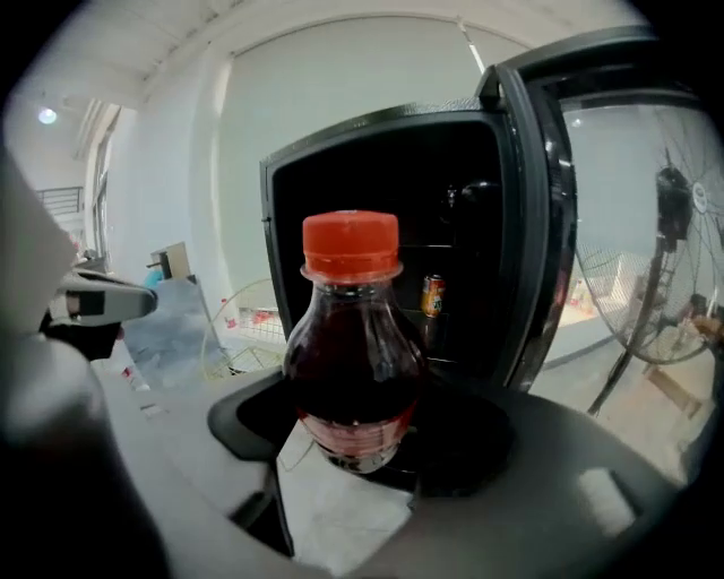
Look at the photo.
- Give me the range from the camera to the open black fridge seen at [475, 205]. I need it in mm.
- Approximately 181 mm.
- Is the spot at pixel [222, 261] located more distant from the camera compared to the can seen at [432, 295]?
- Yes
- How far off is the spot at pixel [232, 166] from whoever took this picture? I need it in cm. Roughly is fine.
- About 80 cm.
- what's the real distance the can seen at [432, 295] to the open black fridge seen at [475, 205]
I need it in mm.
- Somewhere around 295 mm.
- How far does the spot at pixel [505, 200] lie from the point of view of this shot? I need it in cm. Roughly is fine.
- The spot at pixel [505, 200] sits about 13 cm away.
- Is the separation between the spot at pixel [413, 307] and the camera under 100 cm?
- Yes
